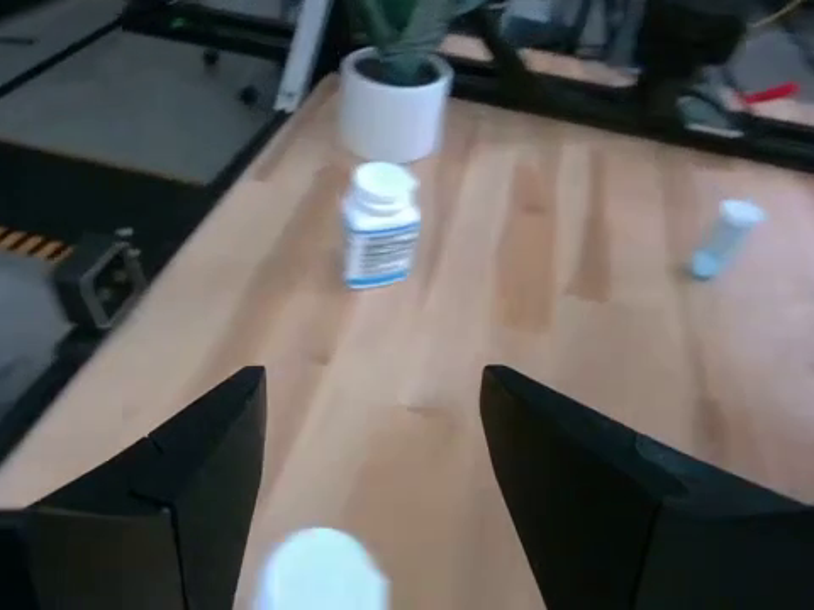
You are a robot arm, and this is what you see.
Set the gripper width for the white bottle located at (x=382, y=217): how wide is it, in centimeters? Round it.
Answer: 5
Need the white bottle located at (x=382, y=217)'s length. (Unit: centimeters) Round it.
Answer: 9
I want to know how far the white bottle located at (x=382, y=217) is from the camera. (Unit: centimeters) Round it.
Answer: 37
